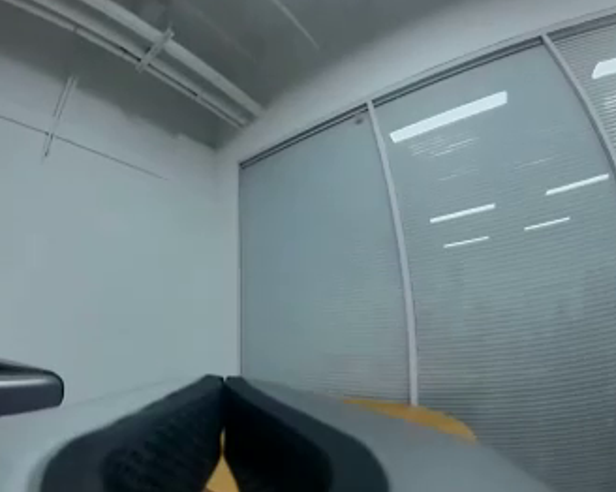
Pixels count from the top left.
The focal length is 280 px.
Prompt: Give me the range from the camera to point (38, 280).
Response: That's 1.0 meters.

Prompt: How much distance separates the camera from point (151, 113)?
Response: 1.9 meters, roughly.

Prompt: How far is point (440, 124) from point (203, 372)?
Response: About 2.1 meters.

Prompt: farther from camera: point (440, 124) than point (203, 372)?
Response: No.

Prompt: Which of point (134, 141) and point (25, 258) is at the front, depth-wise?
Response: I'd say point (25, 258).

Prompt: Along the viewing direction, how far away is point (263, 85)?
Response: It's about 2.3 meters away.

